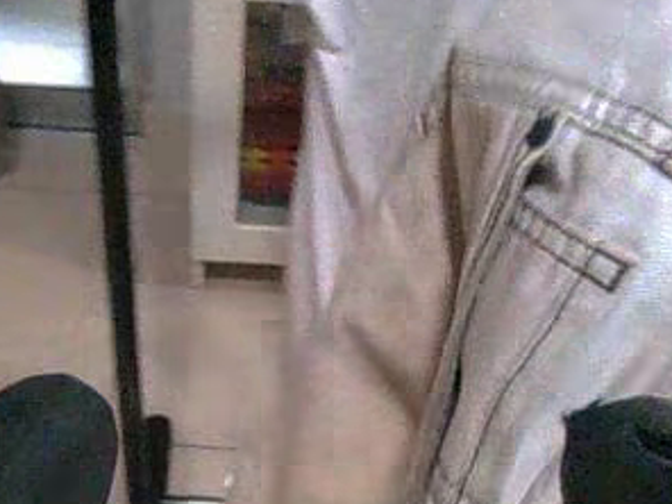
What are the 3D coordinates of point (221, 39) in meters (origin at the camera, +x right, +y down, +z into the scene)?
(-0.131, -0.239, 1.081)

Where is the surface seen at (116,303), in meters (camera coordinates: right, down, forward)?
(-0.175, 0.042, 0.732)

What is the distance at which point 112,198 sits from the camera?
69.3 cm

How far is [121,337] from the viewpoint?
74.7 cm

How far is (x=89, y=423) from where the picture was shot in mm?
89

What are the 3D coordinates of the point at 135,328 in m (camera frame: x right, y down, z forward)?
(-0.164, 0.064, 0.749)

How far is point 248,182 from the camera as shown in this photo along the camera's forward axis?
1.222m

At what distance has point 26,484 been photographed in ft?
0.240

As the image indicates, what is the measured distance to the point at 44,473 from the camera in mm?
76

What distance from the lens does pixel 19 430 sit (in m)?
0.084

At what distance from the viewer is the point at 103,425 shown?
0.093 metres

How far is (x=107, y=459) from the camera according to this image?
0.318ft
